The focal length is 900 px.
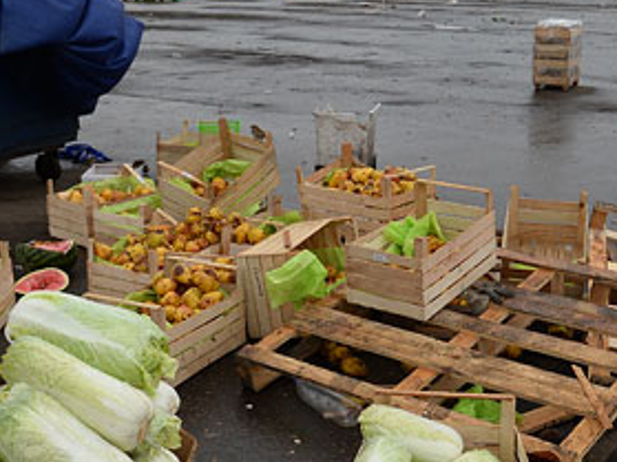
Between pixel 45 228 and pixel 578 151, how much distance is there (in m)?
6.98

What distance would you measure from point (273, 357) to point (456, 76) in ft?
48.0

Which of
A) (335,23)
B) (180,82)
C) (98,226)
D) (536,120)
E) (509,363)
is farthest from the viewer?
(335,23)

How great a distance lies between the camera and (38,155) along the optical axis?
400 inches

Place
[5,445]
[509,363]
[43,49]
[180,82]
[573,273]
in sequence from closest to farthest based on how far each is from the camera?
[5,445], [509,363], [573,273], [43,49], [180,82]

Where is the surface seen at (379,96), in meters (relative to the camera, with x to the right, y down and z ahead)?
(1.25, -2.39, 16.17)

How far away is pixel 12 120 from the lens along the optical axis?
30.3 ft

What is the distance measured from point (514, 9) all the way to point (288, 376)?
37076mm

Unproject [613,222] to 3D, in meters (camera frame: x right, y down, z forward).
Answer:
(2.87, -0.08, 8.60)

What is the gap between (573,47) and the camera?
55.2ft

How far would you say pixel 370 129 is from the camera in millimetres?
9624

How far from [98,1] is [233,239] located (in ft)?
13.6

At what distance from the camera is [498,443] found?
363 cm

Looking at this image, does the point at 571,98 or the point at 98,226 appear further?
the point at 571,98

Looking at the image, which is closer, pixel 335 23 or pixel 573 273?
pixel 573 273

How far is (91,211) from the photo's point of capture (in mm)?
7159

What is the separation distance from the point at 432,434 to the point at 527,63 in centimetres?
1910

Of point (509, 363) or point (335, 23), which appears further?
point (335, 23)

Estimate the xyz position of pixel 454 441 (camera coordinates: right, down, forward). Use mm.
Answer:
(579, 837, 3570)

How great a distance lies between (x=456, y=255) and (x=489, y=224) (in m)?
0.40

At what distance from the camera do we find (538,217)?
258 inches

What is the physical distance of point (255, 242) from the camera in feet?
21.0

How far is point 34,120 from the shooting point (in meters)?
9.52
